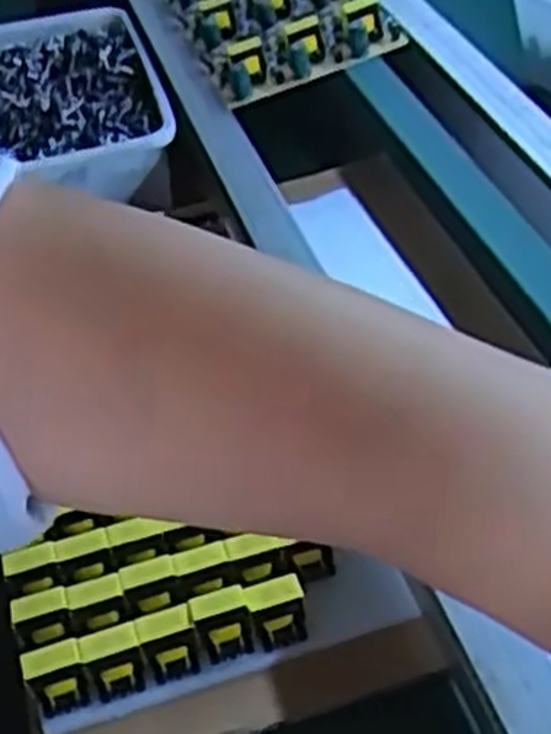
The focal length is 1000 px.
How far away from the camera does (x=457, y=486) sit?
0.643 feet

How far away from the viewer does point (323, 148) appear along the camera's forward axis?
61.3 cm

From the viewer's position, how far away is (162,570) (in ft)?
1.19

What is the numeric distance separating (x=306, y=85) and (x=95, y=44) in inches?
6.53

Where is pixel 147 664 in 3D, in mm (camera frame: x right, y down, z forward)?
(-45, 104, 341)

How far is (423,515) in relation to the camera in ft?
0.66

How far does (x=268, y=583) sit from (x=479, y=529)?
0.556 feet

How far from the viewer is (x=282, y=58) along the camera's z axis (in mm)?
586

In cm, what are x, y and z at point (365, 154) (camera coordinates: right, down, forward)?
(5.6, -12.5, 63.4)

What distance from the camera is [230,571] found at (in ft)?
1.18

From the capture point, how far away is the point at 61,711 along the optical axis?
337mm

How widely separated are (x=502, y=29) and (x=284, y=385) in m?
0.56

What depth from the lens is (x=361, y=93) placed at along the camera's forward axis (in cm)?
61.3

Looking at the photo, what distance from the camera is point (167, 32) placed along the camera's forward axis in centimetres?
66.5

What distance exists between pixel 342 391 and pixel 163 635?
16.4 cm

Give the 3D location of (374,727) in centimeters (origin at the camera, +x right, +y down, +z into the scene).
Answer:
(3.4, 12.5, 33.4)
